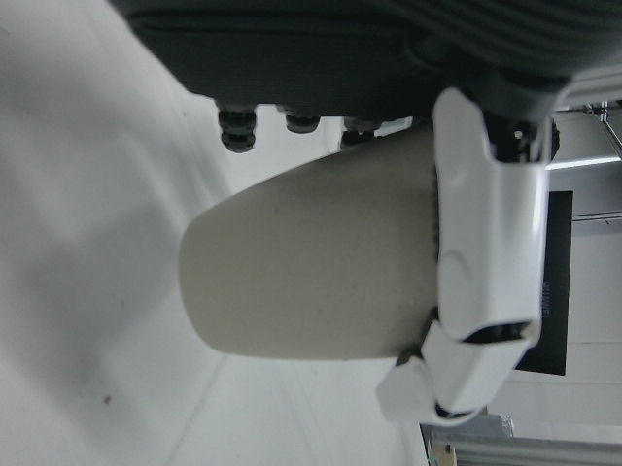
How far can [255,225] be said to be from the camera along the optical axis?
126mm

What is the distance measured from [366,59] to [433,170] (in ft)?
0.103

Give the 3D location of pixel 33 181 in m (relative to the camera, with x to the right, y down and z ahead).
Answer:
(-0.111, -0.020, 0.178)

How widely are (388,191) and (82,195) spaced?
0.151 meters

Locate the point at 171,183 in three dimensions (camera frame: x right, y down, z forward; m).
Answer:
(-0.081, -0.028, 0.259)

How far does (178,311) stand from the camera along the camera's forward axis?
0.256 metres

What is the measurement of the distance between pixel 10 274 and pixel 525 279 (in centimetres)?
17.4

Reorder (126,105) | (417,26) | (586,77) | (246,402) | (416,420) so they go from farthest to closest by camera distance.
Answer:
(586,77), (246,402), (126,105), (416,420), (417,26)

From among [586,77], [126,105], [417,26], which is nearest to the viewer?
[417,26]

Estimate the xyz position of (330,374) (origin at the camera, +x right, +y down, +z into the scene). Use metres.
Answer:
(0.020, 0.157, 0.491)

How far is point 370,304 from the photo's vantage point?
0.357 feet

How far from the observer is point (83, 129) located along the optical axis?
203 mm

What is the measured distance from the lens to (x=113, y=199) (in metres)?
0.217

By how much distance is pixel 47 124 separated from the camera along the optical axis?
186 millimetres

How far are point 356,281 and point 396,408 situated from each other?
34 mm

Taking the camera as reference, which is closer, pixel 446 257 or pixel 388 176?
pixel 446 257

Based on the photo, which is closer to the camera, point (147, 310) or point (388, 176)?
point (388, 176)

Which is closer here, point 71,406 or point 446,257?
point 446,257

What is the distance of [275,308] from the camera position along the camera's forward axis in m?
0.122

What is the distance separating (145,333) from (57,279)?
59 millimetres

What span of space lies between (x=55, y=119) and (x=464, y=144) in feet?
0.584

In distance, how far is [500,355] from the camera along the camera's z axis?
0.279 feet

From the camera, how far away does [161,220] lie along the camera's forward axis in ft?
0.818
